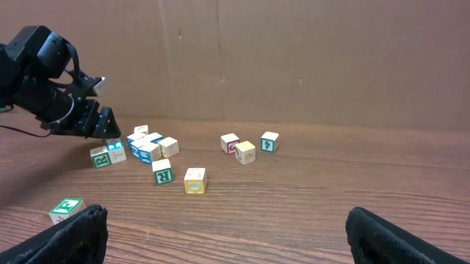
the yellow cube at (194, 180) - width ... 0.035 m
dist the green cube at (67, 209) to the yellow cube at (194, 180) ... 0.178 m
